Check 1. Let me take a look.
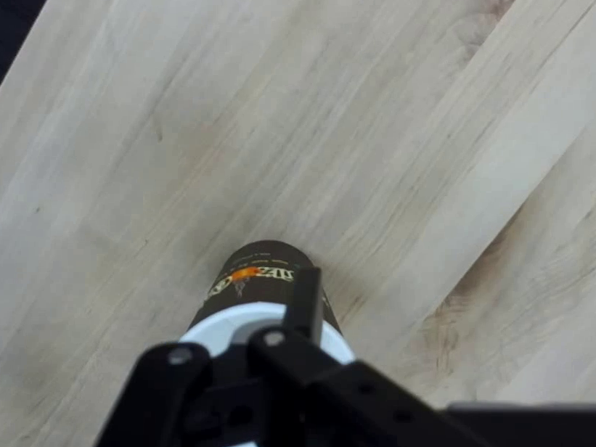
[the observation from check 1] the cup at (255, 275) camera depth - 0.265 m
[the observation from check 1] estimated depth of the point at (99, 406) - 0.364 m
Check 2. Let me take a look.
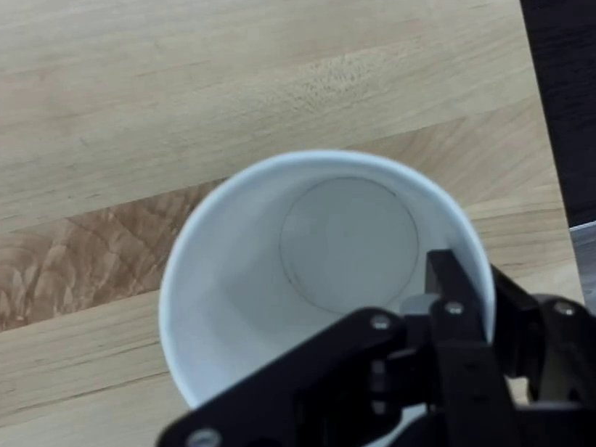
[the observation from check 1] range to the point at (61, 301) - 0.339 m
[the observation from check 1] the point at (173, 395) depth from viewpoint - 0.098 m
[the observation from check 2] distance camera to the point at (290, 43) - 0.250 m
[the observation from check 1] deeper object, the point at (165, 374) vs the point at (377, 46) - the point at (377, 46)
